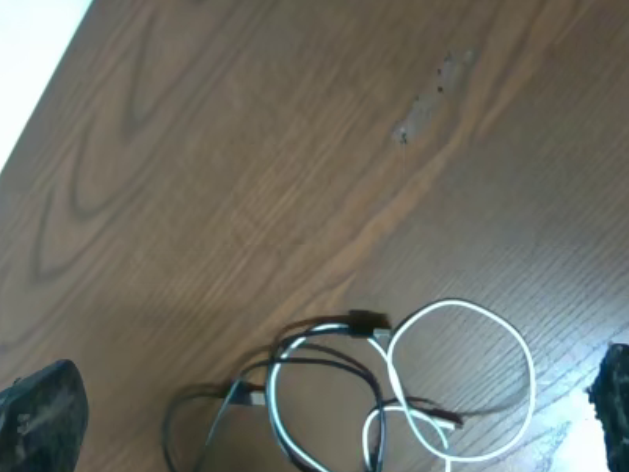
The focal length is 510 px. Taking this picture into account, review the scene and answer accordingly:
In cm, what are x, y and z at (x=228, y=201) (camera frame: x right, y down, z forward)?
(-7.4, -3.0, 43.9)

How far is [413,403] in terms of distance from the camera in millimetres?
399

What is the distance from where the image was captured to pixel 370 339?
0.405 metres

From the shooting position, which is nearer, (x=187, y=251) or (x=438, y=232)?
(x=438, y=232)

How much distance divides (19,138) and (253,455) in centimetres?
38.7

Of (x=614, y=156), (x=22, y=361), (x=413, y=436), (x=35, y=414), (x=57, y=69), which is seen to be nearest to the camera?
(x=35, y=414)

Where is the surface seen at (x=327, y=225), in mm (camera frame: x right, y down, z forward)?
(10, -9, 409)

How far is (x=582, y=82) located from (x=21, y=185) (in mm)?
520

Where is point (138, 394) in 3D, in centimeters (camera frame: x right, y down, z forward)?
(-16.9, 15.3, 49.8)

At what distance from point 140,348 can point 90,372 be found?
0.071 m

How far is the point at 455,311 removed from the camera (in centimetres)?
38.0

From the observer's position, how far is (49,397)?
8.6 centimetres

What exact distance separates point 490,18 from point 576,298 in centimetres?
20.5

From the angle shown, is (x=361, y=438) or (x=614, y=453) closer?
(x=614, y=453)

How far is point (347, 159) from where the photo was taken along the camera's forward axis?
15.63 inches

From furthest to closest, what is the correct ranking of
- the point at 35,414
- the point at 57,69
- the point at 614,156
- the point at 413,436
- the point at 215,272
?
the point at 57,69, the point at 215,272, the point at 413,436, the point at 614,156, the point at 35,414

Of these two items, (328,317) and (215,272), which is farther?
(215,272)

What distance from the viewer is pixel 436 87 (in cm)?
36.7

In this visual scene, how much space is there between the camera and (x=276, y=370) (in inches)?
17.31

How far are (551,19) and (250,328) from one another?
331mm

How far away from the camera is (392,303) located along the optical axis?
39.6cm

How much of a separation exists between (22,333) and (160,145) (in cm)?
26.8

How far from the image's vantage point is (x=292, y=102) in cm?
40.8
